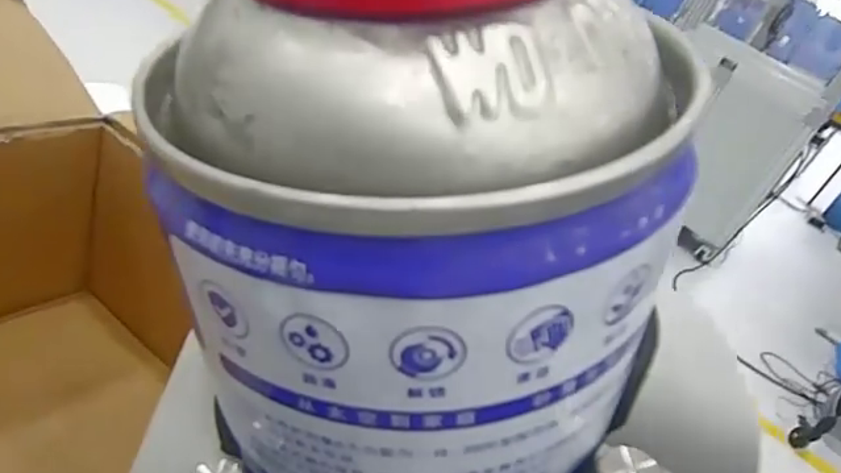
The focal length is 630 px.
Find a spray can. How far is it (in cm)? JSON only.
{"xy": [424, 165], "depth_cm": 5.8}
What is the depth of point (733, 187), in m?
3.162
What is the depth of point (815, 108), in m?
2.887
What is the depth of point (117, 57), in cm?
250.6
